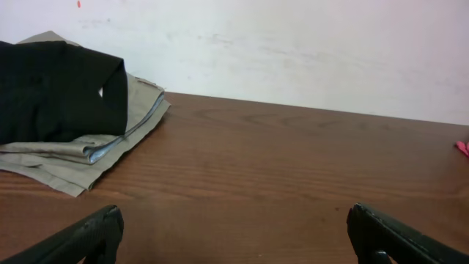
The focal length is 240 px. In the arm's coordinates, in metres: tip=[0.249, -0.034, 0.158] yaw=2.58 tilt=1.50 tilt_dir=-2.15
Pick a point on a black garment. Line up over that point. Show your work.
Black garment: pixel (56, 73)
Where the gripper would land: below the picture
Gap right in the picture: about -0.244 m
Gap up in the picture: about 0.261 m
Picture right, in the arm's axes = (cos(yaw), sin(yaw)) = (cos(2.58), sin(2.58)) = (-0.846, 0.533)
Picture up, in the arm's axes = (-sin(yaw), cos(yaw)) = (-0.533, -0.846)
Move = gap right * picture right + gap up * picture up = -0.244 * (-0.846, 0.533) + 0.261 * (-0.533, -0.846) = (0.067, -0.351) m
Goal = tip + move = (0.249, -0.034) + (0.067, -0.351) = (0.316, -0.385) m
Distance to move = sqrt(0.067^2 + (-0.351)^2) = 0.357 m
Lined up already (within 0.02 m)? 0.357 >= 0.02, so no
